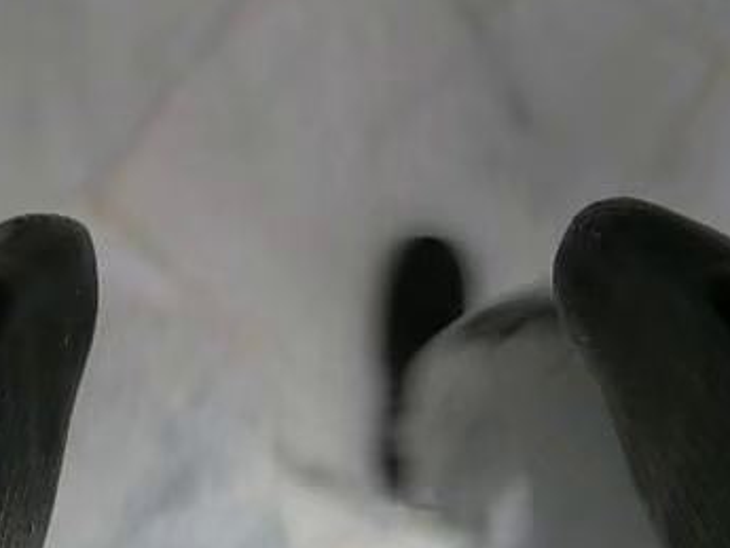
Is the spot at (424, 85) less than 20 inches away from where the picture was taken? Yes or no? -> No.
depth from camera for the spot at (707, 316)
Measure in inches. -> Around 3 inches.
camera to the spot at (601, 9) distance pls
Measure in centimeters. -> Around 65 centimeters.
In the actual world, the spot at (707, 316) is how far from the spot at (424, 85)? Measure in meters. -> Around 0.60 meters.
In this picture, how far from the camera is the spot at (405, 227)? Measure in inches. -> Around 26 inches.
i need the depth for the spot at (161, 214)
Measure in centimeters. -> Around 67 centimeters.
